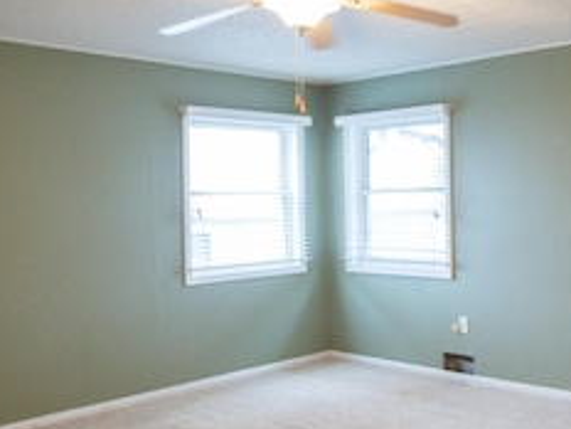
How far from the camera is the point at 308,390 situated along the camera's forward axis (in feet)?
17.5

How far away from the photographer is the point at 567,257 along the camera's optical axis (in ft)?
15.2

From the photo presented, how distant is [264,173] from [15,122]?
6.14 feet

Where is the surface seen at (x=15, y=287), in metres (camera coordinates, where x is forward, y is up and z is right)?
(4.99, -0.44, -1.58)

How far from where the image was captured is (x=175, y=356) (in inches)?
220

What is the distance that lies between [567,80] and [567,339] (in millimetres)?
1752

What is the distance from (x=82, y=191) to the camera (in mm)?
5230

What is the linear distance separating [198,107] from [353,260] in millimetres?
1756

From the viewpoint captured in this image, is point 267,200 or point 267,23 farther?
point 267,200

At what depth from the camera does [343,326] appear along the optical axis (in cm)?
632

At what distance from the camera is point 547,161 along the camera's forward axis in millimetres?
4746

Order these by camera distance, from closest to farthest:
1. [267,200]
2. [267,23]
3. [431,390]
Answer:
[267,23] → [431,390] → [267,200]

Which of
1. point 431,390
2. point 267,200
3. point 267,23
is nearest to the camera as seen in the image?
point 267,23

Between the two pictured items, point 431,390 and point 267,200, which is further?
point 267,200

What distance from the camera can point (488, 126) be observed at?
5114 millimetres

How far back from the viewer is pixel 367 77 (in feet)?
19.8

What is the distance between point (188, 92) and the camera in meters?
5.65

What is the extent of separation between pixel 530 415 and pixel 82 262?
308 centimetres

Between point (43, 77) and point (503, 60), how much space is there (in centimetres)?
303

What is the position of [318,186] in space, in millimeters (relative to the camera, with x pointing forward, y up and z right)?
(6360, 245, 327)

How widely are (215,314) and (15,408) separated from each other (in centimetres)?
142

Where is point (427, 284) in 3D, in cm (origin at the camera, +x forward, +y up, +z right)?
(559, -55, 112)
